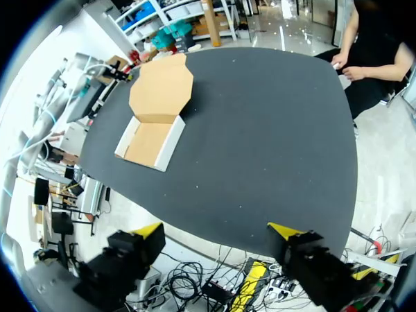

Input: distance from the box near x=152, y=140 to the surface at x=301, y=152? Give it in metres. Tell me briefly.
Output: That's roughly 0.394 m.
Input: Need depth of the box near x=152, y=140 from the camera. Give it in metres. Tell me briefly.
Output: I'd estimate 0.408 m.
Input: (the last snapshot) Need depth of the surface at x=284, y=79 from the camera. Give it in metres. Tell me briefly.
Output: Depth: 0.355 m.
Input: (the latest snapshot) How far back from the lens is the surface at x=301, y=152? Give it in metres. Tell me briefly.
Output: 0.265 m, roughly.
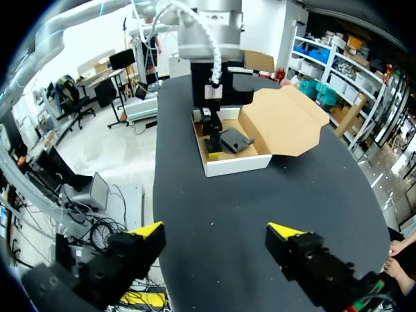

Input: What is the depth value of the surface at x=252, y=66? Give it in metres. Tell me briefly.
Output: Looks like 1.212 m.
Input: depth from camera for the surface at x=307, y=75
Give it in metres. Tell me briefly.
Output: Depth: 2.063 m.
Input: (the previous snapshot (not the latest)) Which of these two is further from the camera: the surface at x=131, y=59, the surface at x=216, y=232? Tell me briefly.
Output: Looks like the surface at x=131, y=59.
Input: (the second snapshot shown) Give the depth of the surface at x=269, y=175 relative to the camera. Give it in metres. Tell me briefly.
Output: 0.304 m from the camera.
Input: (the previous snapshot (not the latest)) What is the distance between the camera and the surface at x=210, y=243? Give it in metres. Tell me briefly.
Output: Depth: 0.887 m.
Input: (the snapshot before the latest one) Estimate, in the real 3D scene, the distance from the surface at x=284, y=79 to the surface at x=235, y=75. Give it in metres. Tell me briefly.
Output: 0.158 m
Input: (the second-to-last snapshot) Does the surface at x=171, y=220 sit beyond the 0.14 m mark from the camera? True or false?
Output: True.
